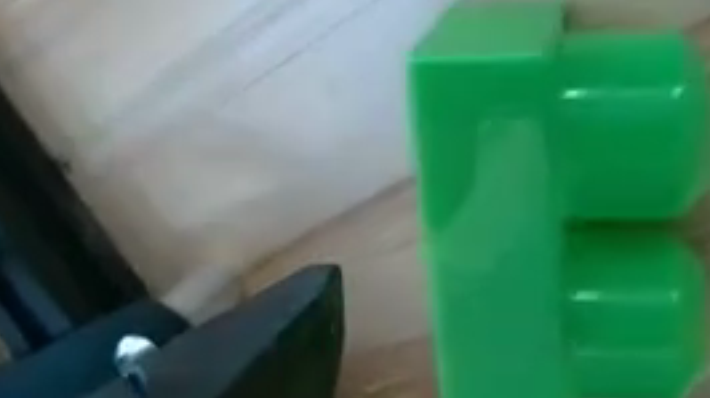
less depth (point column 673, row 118 vs point column 345, row 172): point column 673, row 118
measured depth of point column 25, row 17: 17.2 centimetres
measured depth of point column 201, row 110: 16.5 centimetres
excess range of point column 190, row 188 relative to point column 617, row 86: 6.5 centimetres
real distance point column 673, row 118 to point column 25, row 17: 12.3 centimetres
point column 385, row 14 depth value: 14.2 centimetres
